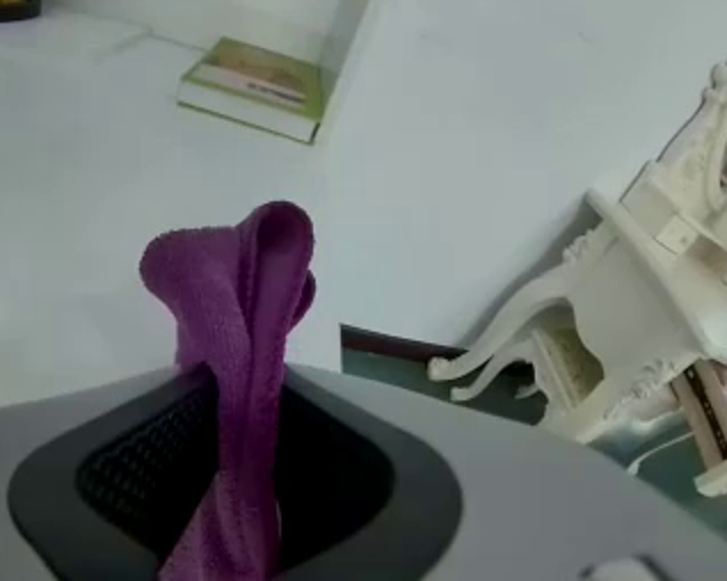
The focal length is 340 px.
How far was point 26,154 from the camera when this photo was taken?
16.0 centimetres

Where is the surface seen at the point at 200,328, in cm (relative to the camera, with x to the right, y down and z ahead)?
(-4.6, 1.3, 9.3)

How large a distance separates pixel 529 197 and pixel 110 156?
833mm

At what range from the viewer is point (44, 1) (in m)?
0.273

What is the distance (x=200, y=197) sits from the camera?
22.7cm

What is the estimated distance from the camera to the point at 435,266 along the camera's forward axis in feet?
3.047

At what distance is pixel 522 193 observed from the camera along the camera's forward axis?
2.553ft

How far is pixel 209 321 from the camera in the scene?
93mm

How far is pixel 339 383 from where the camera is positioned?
104 mm

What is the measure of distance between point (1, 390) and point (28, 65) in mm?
368

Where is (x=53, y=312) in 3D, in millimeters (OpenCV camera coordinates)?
(-151, 21, 132)

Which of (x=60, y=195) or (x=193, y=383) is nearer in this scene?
(x=193, y=383)

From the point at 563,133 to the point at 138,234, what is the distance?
801 mm

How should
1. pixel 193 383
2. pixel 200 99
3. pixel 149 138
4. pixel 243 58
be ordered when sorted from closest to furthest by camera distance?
pixel 193 383 < pixel 149 138 < pixel 200 99 < pixel 243 58

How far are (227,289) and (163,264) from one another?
22mm

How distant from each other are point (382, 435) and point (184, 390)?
5.0 cm

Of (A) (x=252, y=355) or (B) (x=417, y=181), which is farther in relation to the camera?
(B) (x=417, y=181)

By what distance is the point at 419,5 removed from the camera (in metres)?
0.457

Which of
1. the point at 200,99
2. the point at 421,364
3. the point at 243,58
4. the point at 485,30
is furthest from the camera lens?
the point at 421,364

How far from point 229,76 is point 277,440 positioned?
1.206 feet

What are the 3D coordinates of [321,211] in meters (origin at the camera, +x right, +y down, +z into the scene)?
(-0.034, -0.065, 0.286)

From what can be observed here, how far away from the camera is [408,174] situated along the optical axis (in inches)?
27.67
